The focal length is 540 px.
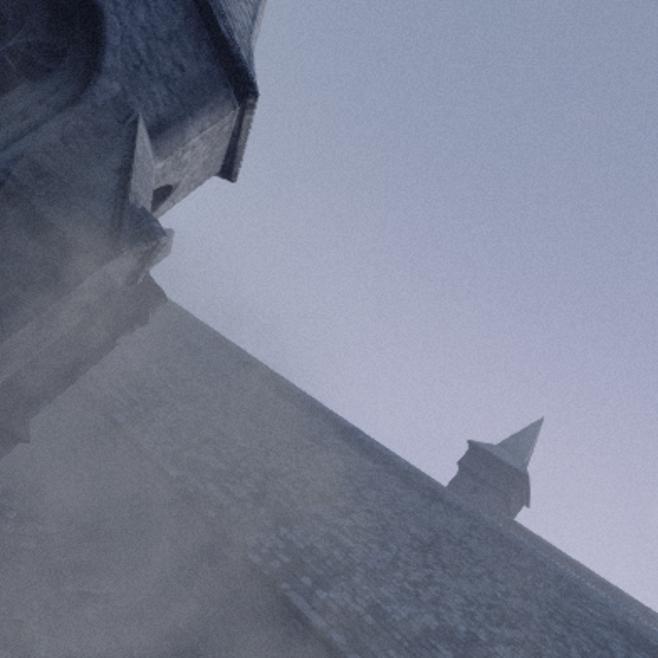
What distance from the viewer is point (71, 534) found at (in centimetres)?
1402

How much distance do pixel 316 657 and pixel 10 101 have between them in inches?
443

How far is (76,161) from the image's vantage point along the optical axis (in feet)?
21.8

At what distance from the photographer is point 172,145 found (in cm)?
731

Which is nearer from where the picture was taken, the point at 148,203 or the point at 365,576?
the point at 148,203

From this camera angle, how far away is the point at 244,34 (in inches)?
296

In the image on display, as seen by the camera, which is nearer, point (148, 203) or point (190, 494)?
point (148, 203)

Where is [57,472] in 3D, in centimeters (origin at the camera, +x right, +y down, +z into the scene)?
(-853, 474, 1780)

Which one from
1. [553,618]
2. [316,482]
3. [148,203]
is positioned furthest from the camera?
[316,482]

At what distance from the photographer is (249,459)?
18.2 m

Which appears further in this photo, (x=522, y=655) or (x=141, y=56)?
(x=522, y=655)

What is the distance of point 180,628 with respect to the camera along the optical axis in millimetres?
12829

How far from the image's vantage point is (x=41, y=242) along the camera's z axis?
6218 millimetres

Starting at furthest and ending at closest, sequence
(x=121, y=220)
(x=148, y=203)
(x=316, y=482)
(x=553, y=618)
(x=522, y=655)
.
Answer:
(x=316, y=482) > (x=553, y=618) > (x=522, y=655) > (x=148, y=203) > (x=121, y=220)

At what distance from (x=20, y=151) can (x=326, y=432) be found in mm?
17534

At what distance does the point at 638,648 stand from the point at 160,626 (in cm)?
1296

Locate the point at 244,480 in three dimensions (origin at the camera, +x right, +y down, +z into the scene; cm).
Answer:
(-255, 484, 1668)

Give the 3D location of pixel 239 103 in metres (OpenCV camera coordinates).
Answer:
(-1.12, -2.90, 7.65)

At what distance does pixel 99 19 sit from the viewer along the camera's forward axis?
20.5 feet

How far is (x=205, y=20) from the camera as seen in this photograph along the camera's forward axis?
689cm

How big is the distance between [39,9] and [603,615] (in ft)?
59.9

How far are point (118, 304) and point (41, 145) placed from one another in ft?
11.0

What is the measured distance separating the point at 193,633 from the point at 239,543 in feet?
7.54
